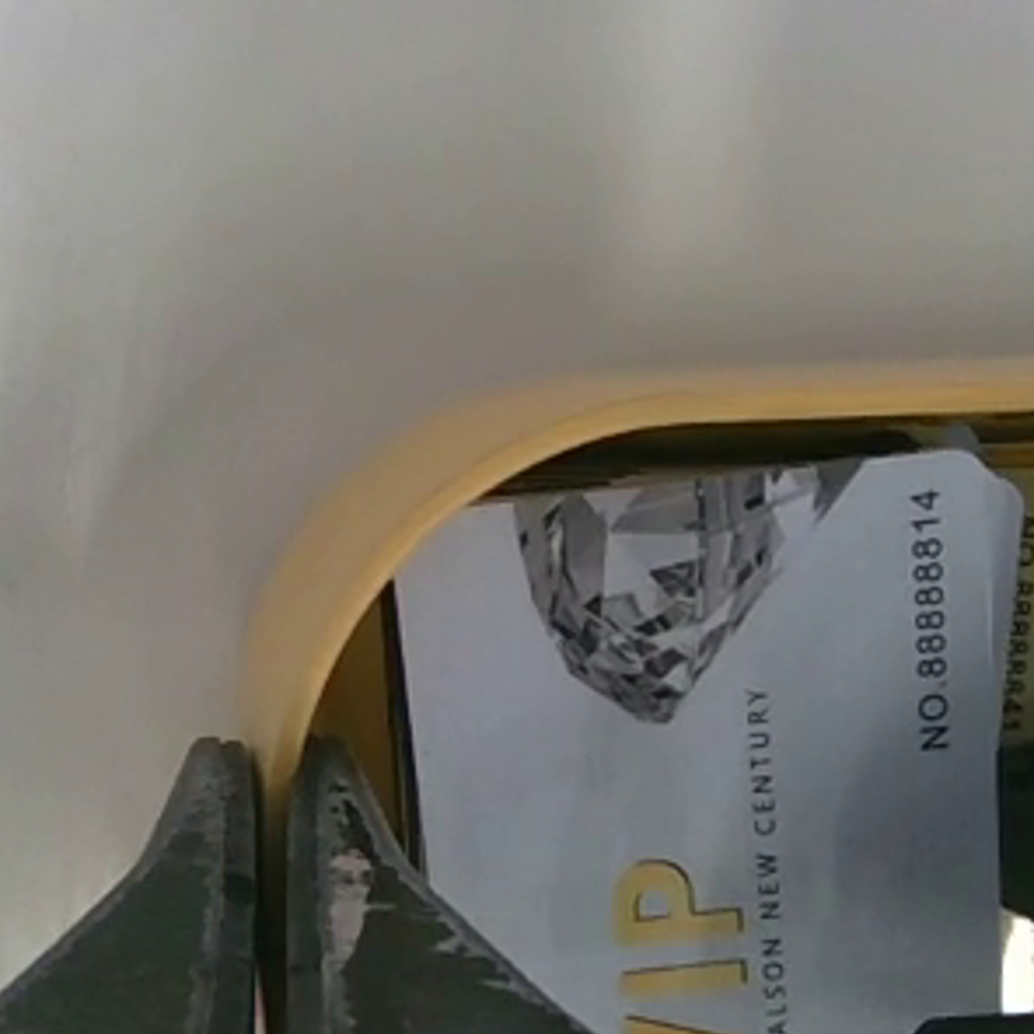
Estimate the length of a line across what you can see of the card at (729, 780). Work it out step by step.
Physical size ~ 5.4 cm
Edge pixels: (420, 812), (993, 753)
Size in the image = sqrt((993 - 420)**2 + (812 - 753)**2) = 576 px
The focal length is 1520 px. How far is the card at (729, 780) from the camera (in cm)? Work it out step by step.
Depth = focal length * physical size / size in the image = 1520 * 5.4 / 576 = 14.2 cm
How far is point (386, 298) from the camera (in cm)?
16.4
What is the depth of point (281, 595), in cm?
15.7
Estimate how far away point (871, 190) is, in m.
0.179
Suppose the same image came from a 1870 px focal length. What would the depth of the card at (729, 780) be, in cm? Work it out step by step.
Depth = focal length * physical size / size in the image = 1870 * 5.4 / 576 = 17.5 cm
